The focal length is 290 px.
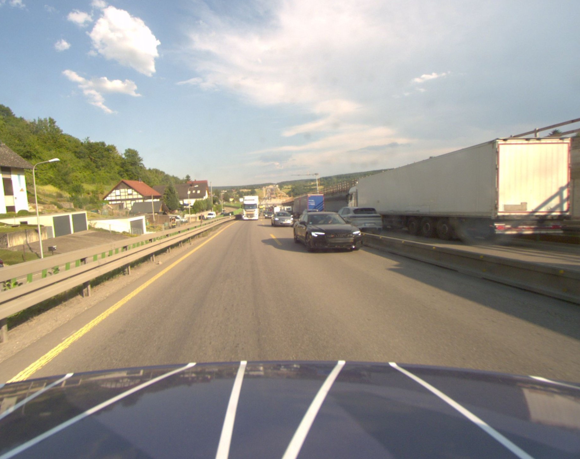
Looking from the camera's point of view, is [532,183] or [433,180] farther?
[433,180]

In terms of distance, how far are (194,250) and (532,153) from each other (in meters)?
13.0

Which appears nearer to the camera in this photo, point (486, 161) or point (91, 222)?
point (486, 161)

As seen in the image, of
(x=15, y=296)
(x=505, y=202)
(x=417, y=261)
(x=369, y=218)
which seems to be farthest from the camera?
(x=369, y=218)

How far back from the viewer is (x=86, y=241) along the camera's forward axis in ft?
88.1

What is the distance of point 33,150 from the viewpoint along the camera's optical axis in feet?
181

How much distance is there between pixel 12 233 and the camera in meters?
21.1

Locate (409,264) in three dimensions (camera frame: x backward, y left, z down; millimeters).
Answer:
(-9297, -3397, 1013)

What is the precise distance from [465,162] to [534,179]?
2.34 m

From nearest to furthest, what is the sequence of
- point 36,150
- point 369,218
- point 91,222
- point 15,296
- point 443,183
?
point 15,296, point 443,183, point 369,218, point 91,222, point 36,150

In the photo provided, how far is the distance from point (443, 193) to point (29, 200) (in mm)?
44349

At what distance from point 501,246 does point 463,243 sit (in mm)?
1331

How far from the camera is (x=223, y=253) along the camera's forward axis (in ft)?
37.2

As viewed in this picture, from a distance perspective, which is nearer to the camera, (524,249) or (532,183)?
(532,183)

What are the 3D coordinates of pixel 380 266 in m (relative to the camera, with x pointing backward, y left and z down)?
(-8.85, -2.45, 1.04)

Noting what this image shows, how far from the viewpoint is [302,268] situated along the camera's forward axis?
27.7 ft

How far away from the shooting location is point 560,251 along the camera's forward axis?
1219 centimetres

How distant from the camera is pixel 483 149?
12.3 m

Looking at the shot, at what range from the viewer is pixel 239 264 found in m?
8.96

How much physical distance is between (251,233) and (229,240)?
4.99 meters

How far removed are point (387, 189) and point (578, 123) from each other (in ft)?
28.2

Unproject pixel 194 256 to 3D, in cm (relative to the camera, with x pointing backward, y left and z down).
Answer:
(-1050, 366, 103)

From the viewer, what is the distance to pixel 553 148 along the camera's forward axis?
1156cm
